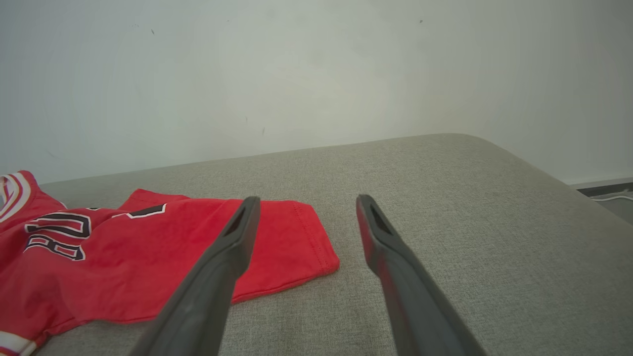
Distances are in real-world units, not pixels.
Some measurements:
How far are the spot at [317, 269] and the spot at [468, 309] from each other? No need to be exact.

11 cm

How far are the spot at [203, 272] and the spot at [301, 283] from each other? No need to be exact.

14 cm

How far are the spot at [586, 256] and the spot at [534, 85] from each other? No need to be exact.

53 cm

